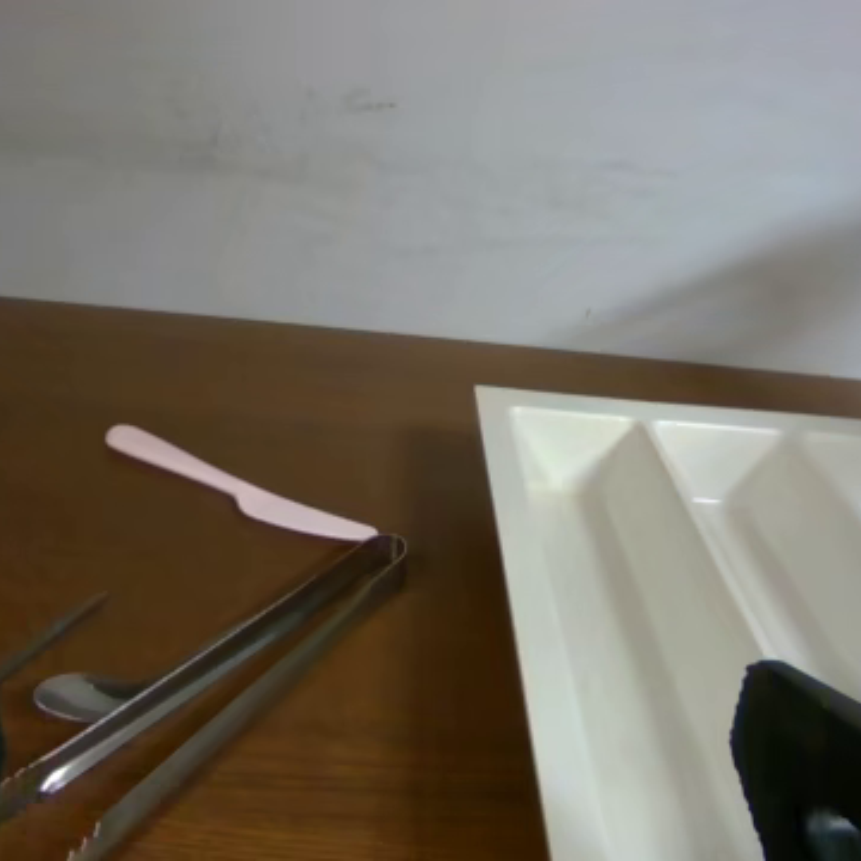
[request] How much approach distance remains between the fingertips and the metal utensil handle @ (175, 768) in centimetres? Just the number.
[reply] 11.9
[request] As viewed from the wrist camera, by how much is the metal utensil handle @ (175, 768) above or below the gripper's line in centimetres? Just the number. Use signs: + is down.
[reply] 15.1
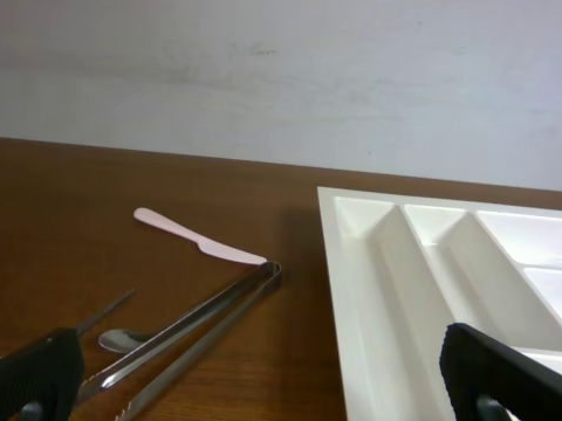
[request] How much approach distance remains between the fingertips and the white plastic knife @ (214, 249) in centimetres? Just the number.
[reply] 27.7
